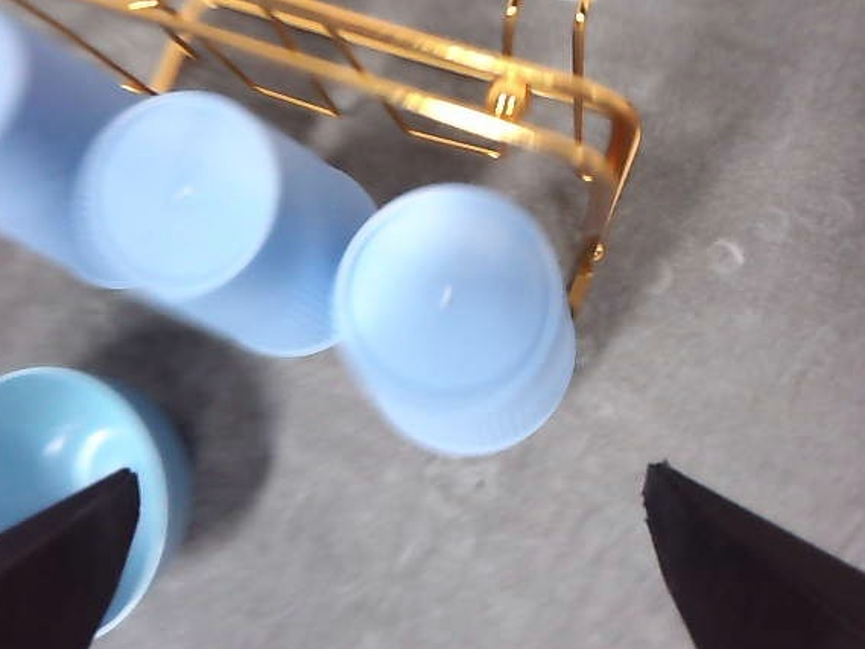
Q: Work out how far left or right the cup at (455, 318) is from the claw. Give it in centimetres.
A: Something like 1.5 cm right.
Q: In camera terms, does the TCP go up or down to point at the cup at (455, 318)?
A: Head up to aim at the cup at (455, 318).
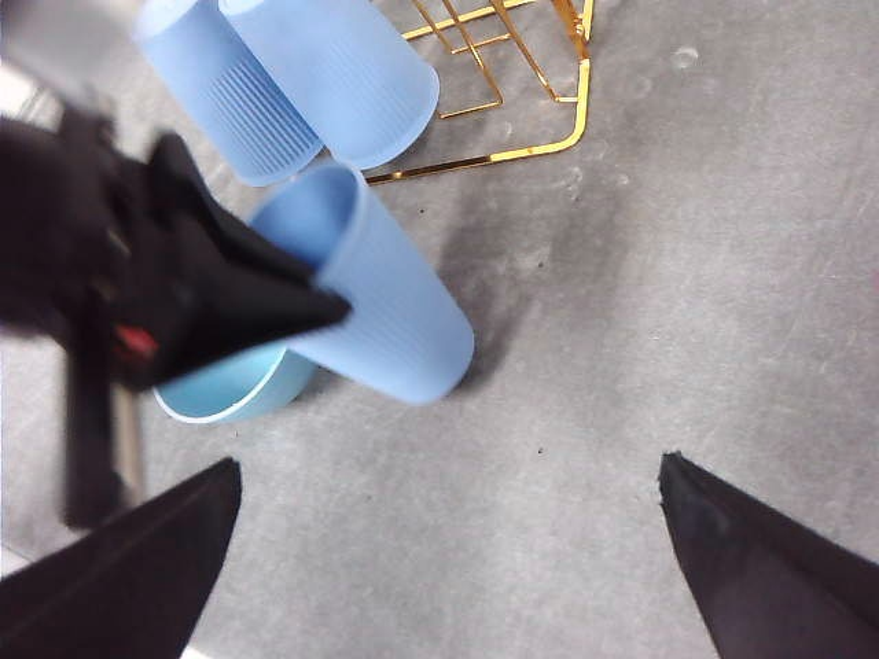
Q: Work out how far left or right the cup at (404, 339) is from the claw. Give it in centimetres.
A: Something like 2.1 cm left.
